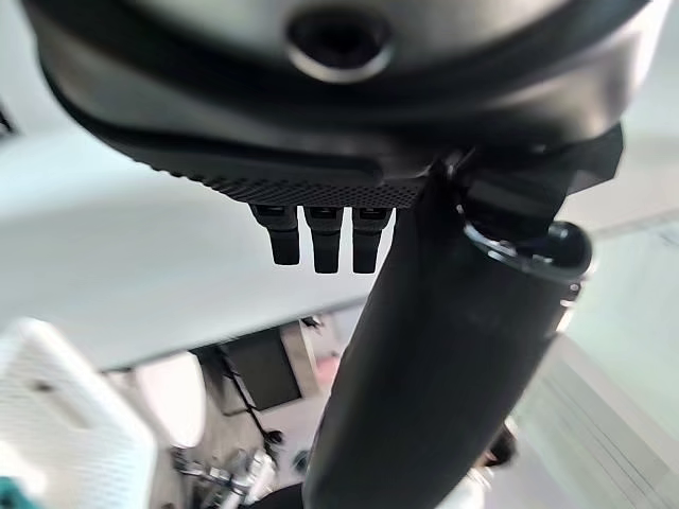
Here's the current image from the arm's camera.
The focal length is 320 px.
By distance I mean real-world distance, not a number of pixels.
### What distance is there between the point at x=198, y=291 and the point at x=323, y=266?
0.26m

### What depth does the camera see the point at x=198, y=291 at?
0.38m

### Which sits closer to the camera, the point at x=340, y=472 or the point at x=148, y=76, in this frame?
the point at x=148, y=76

### camera to the point at x=396, y=418 distance pls
0.07m

